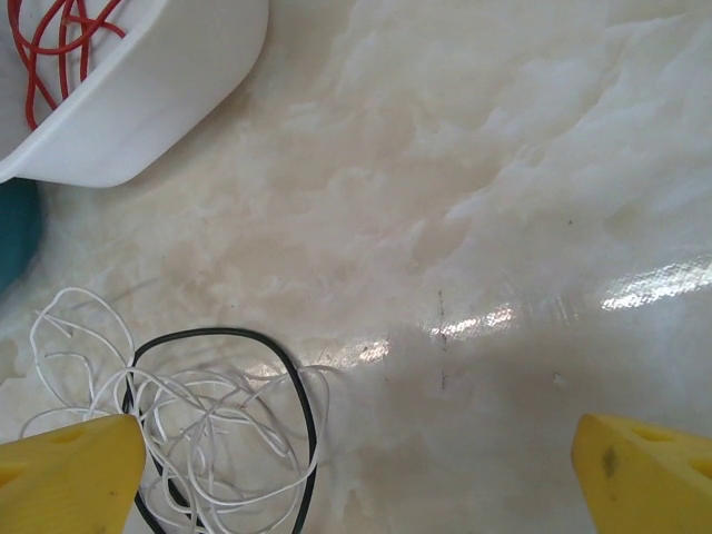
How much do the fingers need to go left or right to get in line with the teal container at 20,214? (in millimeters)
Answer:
181 millimeters to the left.
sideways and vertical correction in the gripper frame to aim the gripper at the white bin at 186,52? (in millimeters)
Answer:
63 millimeters to the left, then 76 millimeters up.
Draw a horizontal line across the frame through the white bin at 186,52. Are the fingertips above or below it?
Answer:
Below.
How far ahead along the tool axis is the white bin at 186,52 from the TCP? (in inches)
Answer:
4.4 inches.
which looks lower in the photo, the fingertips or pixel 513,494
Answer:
Pixel 513,494.
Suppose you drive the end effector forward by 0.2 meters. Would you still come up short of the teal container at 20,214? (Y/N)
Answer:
N.
